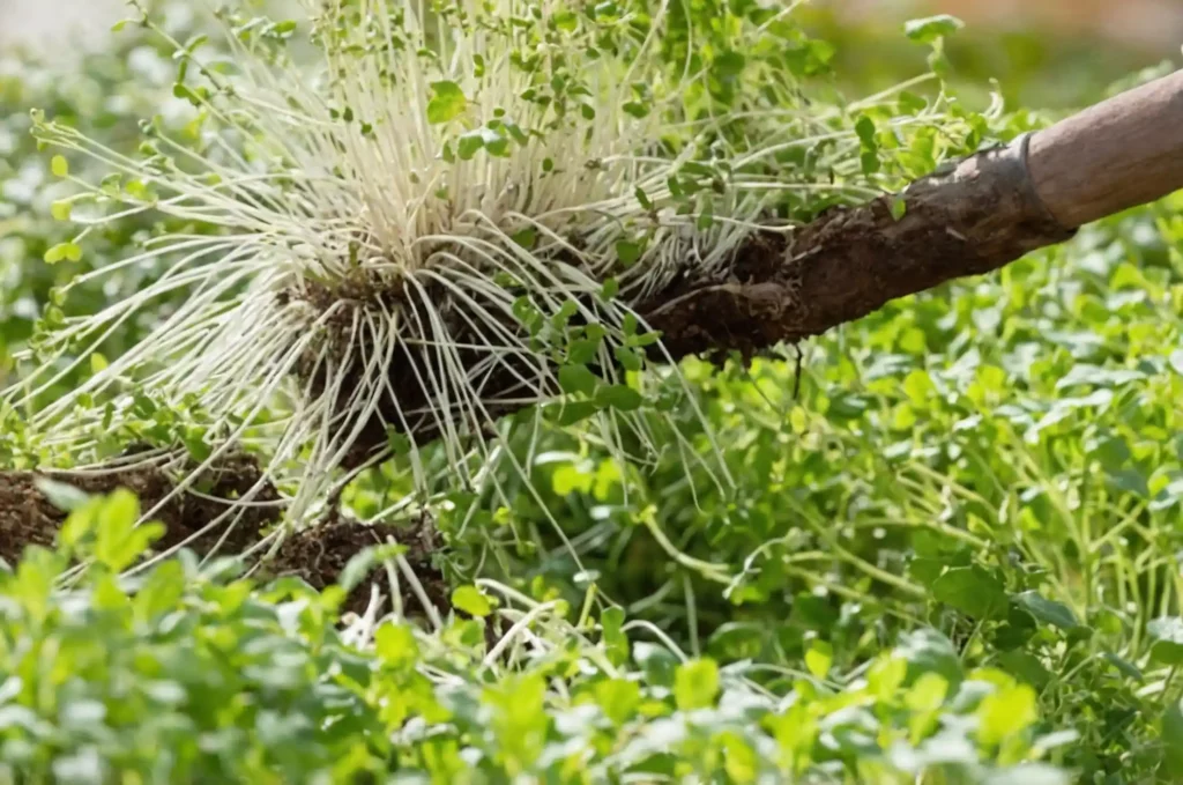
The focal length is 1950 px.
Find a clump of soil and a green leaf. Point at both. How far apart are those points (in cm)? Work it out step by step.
Clump of soil: pixel (352, 539), depth: about 67.5 cm
Green leaf: pixel (972, 592), depth: about 63.9 cm
Offset in the image plane: about 20.7 cm
Depth offset = 67.5 - 63.9 = 3.6 cm
Straight-line distance = sqrt(offset in the image plane^2 + depth offset^2) = sqrt(20.7^2 + 3.6^2) = 21.0 cm
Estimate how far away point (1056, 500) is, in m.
0.74
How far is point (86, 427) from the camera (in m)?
0.70
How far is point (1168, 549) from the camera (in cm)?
73.0
